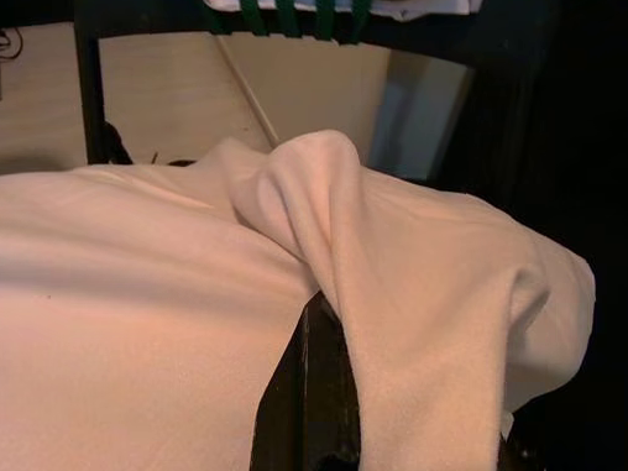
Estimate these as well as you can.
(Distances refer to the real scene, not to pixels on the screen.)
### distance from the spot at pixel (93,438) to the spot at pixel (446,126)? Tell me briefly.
About 0.841 m, straight-line.

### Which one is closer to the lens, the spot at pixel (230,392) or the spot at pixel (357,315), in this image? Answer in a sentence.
The closer one is the spot at pixel (357,315).

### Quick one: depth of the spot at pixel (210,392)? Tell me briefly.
Close to 0.102 m.

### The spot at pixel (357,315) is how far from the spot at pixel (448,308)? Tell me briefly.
Roughly 0.016 m in a straight line.

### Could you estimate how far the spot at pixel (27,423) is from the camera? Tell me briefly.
About 0.096 m.

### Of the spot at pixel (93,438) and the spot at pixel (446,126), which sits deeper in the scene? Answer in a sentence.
I think the spot at pixel (446,126).

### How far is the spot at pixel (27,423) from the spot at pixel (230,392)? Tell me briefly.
Approximately 0.039 m.

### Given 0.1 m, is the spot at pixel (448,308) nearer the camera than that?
Yes.

